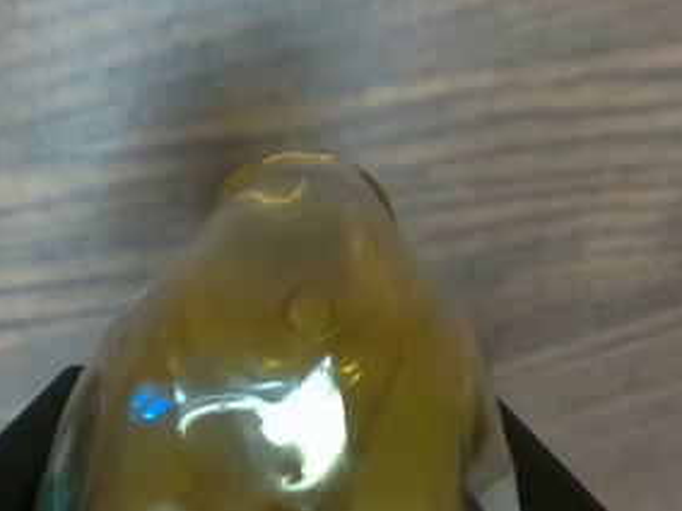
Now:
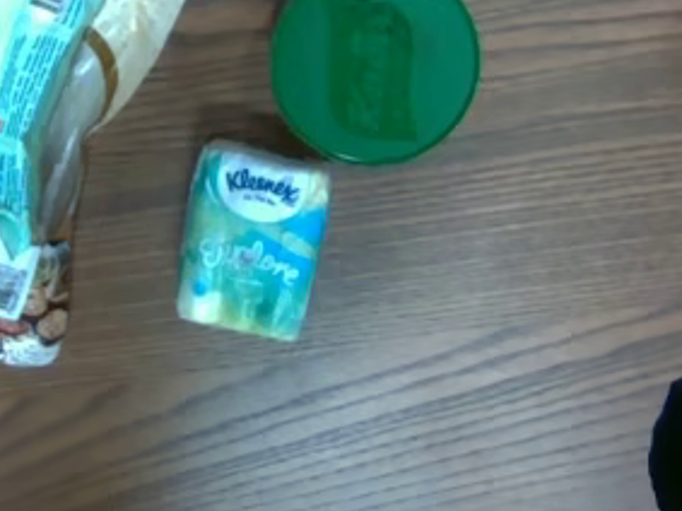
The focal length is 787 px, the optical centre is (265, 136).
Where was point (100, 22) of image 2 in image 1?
out of view
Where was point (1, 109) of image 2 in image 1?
out of view
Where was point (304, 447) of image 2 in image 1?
out of view
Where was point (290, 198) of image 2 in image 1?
out of view
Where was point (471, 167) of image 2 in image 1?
out of view
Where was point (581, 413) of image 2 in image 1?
out of view
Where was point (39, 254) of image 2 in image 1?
out of view
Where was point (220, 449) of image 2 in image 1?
out of view
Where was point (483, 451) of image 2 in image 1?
out of view
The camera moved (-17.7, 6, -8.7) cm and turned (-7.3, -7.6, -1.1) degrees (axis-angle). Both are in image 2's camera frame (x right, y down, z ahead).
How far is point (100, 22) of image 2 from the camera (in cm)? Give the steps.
Match in image 1: out of view, so can't triangulate
Depth ≈ 32.0 cm
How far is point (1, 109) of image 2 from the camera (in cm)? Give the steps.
Match in image 1: out of view, so can't triangulate
Depth ≈ 29.1 cm
